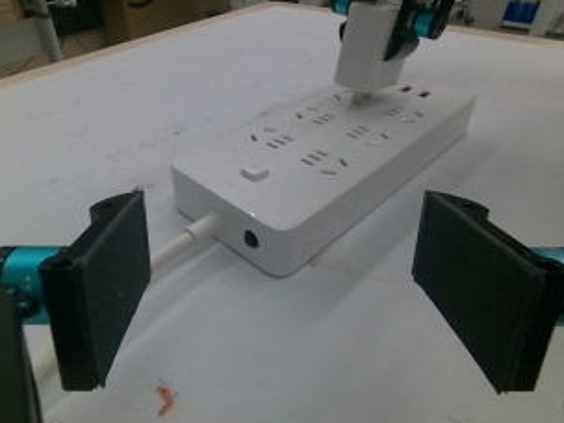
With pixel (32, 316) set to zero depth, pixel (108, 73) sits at 329 millimetres.
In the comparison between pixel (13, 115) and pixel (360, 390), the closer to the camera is pixel (360, 390).
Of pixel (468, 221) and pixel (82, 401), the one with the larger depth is pixel (82, 401).
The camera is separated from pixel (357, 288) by 189 millimetres.
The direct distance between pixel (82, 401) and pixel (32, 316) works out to 85 millimetres.
